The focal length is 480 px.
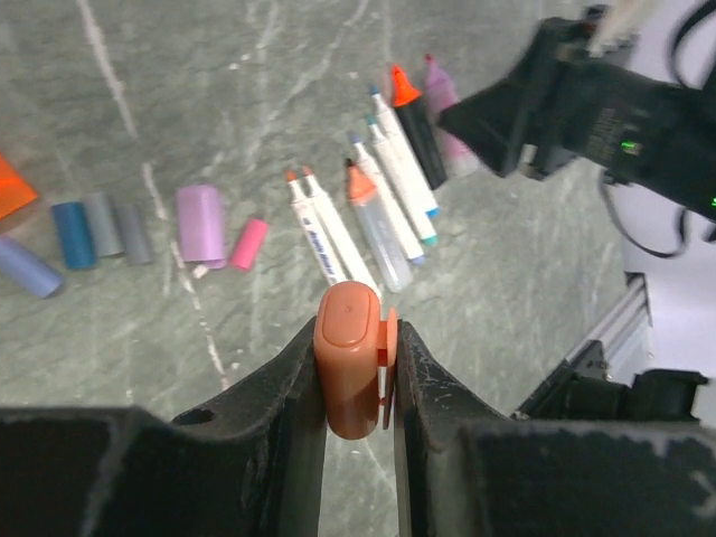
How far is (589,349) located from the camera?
59.4 cm

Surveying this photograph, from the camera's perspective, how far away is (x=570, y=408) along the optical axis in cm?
53.0

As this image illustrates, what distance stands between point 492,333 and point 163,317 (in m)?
0.311

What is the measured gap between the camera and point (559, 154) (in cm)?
30.6

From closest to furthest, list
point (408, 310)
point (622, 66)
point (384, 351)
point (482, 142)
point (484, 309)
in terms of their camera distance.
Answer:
point (384, 351), point (622, 66), point (482, 142), point (408, 310), point (484, 309)

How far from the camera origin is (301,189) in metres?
0.319

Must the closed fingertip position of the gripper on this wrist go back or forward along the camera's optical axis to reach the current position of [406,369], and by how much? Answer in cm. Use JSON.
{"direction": "back", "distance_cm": 4.9}

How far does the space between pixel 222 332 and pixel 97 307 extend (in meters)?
0.067

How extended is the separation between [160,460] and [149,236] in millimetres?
236

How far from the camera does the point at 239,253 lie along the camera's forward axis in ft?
0.926

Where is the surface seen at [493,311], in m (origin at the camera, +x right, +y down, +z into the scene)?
(0.133, 0.042, 0.465)

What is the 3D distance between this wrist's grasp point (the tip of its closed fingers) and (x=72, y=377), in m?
0.167

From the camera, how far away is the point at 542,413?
513mm

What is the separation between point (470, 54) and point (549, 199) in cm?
19.2

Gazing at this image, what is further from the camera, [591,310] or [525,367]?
[591,310]

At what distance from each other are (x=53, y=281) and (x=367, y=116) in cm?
22.8

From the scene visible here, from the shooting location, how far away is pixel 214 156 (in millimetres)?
281

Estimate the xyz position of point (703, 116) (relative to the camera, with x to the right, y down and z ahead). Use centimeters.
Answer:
(17.1, -7.5, 22.7)

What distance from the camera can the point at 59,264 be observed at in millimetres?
233

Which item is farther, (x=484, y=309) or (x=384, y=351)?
(x=484, y=309)

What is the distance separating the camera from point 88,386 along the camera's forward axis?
24.1cm

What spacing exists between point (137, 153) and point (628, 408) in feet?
1.650

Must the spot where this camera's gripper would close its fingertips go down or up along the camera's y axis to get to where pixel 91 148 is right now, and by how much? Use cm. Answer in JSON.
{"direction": "up", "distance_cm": 7.7}

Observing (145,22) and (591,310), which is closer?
(145,22)

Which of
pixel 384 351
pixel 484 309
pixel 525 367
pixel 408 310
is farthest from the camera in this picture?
pixel 525 367

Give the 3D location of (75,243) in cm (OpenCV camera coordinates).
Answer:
(-13.0, -1.2, 22.9)

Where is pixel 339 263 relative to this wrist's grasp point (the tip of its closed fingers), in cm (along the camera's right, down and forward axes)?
(-1.4, -2.2, 18.1)
